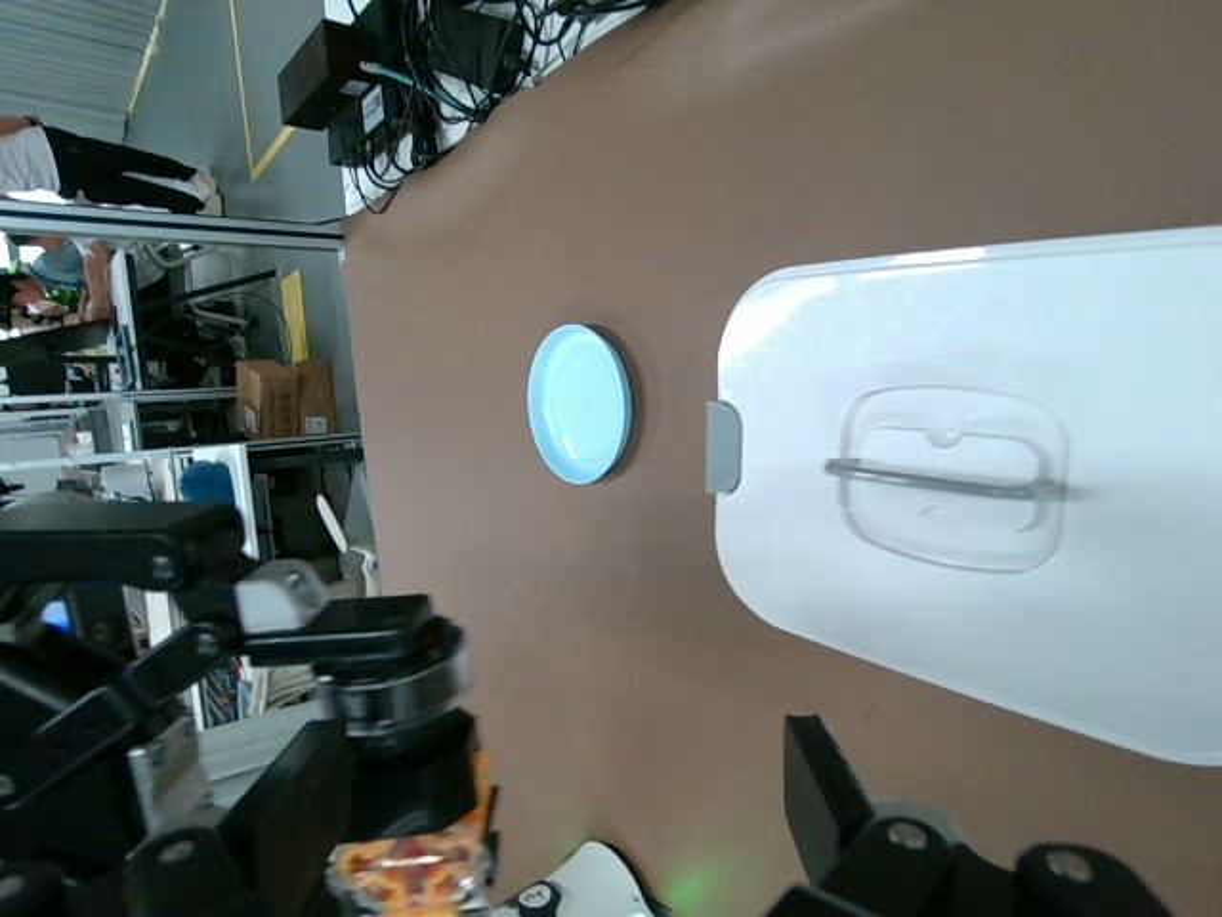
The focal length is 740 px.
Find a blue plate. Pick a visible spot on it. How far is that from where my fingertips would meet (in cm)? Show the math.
Where the fingertips would meet: pixel (566, 730), depth ~ 16.4 cm
Blue plate: pixel (579, 396), depth ~ 86.3 cm
Ahead = object depth - fingertip depth = 86.3 - 16.4 = 69.9 cm
Right of the fingertips ~ -3.1 cm
Down from the fingertips ~ -13.6 cm
Straight-line distance = sqrt(ahead**2 + right**2 + down**2) = sqrt(69.9**2 + (-3.1)**2 + (-13.6)**2) = 71.3 cm
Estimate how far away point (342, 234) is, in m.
1.361
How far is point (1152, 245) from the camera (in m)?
0.315
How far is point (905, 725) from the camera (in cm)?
60.1
